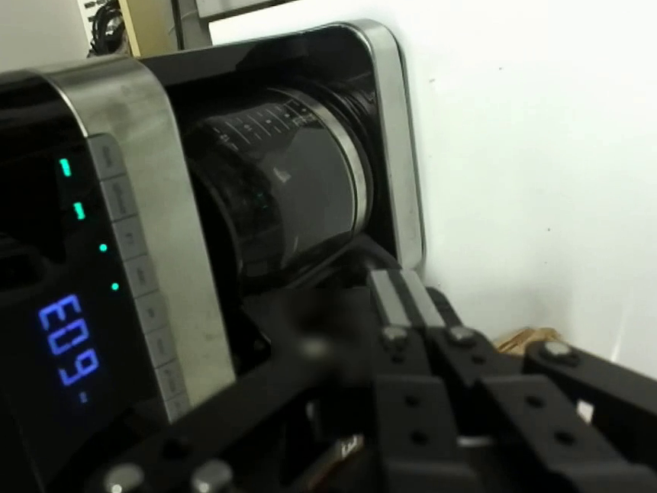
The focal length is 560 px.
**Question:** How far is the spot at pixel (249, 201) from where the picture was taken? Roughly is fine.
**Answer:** 12 inches.

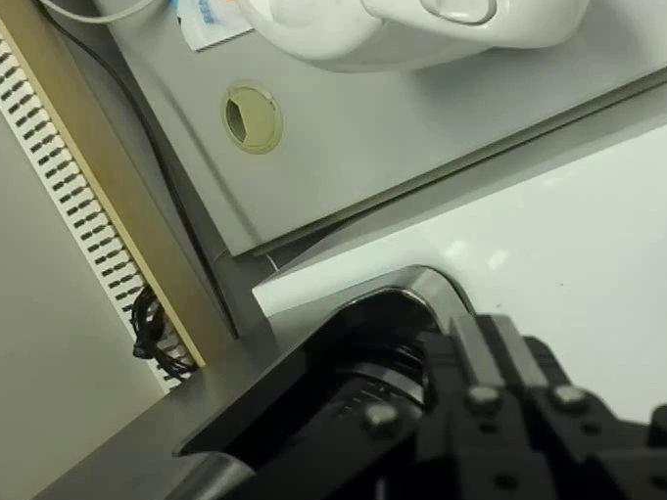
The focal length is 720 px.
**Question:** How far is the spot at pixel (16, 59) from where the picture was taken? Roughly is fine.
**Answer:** 26 inches.

